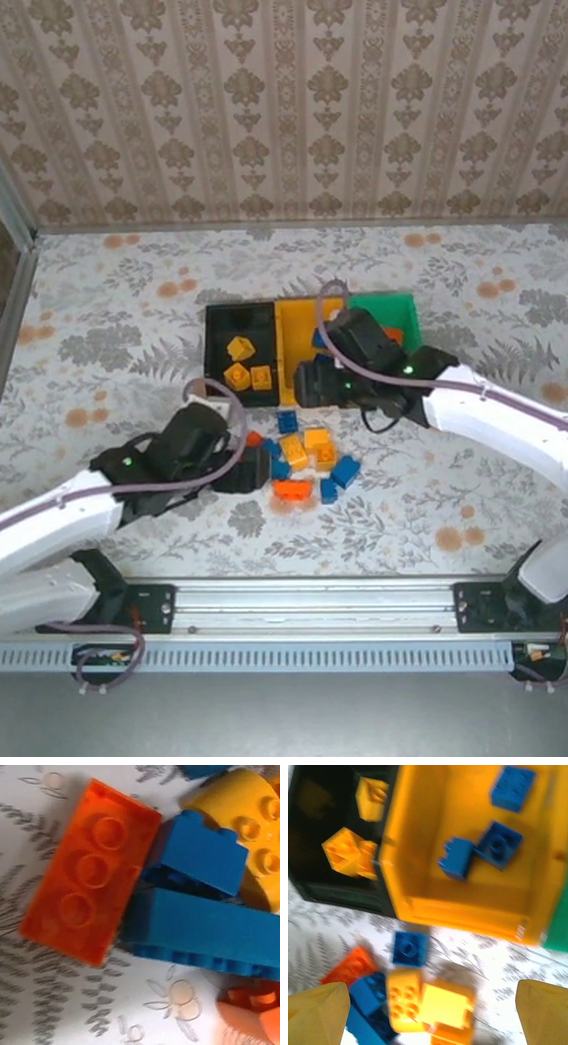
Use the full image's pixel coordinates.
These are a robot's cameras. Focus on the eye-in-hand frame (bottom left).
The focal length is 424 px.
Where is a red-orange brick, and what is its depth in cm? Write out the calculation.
Position in the image: (90, 871)
Edges: (58, 950), (130, 797)
Span in the image = sqrt((130 - 58)^2 + (950 - 797)^2) = 169 px
Physical span: about 6.3 cm
Depth = focal length * physical span / span in the image = 424 * 6.3 / 169 = 15.8 cm
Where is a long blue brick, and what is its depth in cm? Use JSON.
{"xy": [218, 931], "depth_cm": 14.8}
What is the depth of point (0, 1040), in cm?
15.0
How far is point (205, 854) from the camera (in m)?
0.150
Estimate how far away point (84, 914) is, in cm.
15.4
